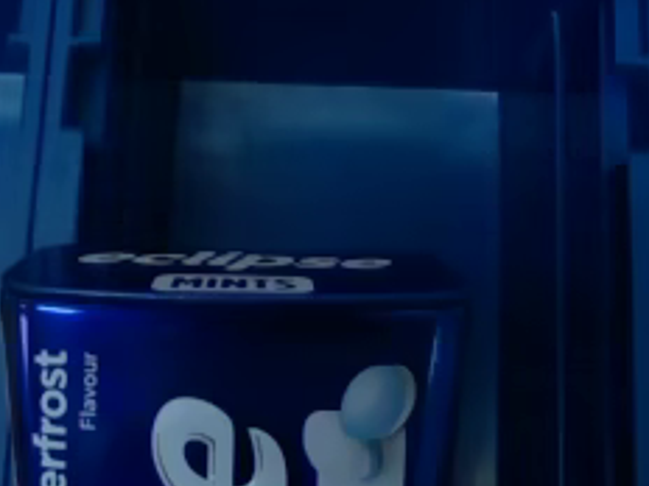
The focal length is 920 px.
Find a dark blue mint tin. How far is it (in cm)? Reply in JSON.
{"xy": [230, 476], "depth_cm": 6.5}
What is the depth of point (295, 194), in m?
0.218
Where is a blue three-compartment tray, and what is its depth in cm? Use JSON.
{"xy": [62, 23], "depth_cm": 15.1}
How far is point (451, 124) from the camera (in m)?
0.220
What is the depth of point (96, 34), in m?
0.152
